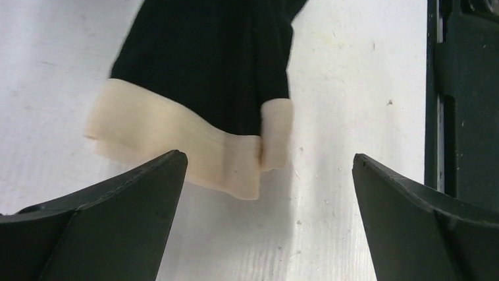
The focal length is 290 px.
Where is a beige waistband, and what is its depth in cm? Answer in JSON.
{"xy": [197, 146], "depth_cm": 17.1}
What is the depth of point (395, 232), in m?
0.094
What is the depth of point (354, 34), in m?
0.239
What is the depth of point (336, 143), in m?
0.216
